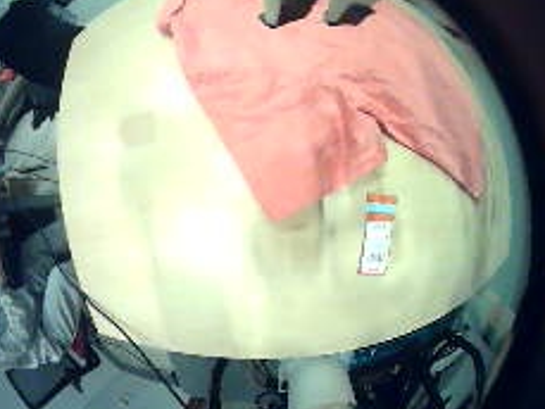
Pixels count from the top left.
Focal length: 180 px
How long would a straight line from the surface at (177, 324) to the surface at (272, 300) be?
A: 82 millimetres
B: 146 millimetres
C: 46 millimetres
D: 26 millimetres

B

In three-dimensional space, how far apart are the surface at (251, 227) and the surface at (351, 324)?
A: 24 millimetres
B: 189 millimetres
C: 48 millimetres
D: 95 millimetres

B

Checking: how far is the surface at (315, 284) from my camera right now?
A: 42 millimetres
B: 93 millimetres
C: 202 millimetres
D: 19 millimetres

C

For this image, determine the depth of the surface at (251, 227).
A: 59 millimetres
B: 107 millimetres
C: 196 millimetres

C

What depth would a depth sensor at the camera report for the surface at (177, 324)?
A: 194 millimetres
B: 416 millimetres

A

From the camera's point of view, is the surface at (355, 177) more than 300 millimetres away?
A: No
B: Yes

A

